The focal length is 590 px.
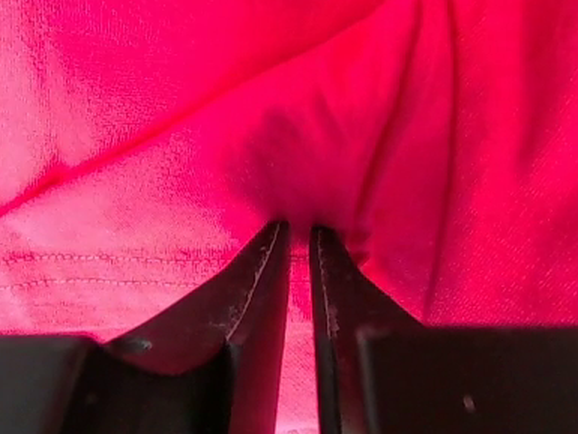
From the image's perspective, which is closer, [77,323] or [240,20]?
[240,20]

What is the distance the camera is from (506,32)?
10.4 cm

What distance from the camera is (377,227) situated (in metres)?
0.138

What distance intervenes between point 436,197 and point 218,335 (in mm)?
65

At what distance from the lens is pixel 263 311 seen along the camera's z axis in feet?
0.343

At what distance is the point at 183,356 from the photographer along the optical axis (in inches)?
2.81

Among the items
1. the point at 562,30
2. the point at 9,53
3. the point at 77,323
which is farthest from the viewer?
the point at 77,323

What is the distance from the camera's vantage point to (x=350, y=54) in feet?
0.366

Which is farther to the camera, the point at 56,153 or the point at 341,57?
the point at 56,153

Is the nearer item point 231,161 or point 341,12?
point 341,12

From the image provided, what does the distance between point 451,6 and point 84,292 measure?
0.122 metres

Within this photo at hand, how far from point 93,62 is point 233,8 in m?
0.033

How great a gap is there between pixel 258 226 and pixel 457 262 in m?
0.048

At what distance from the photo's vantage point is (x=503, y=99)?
112 mm

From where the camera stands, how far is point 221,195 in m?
0.138

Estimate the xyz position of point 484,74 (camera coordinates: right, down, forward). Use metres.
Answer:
(0.038, -0.028, 0.110)

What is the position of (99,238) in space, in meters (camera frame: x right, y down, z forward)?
(-0.049, 0.005, 0.155)

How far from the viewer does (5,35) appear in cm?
12.3

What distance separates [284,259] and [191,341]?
0.058m

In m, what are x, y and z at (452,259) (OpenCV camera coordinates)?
(0.038, 0.010, 0.137)

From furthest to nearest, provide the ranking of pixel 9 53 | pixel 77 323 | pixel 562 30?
pixel 77 323
pixel 9 53
pixel 562 30

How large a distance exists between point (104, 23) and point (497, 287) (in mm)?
105

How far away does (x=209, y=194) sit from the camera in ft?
0.451
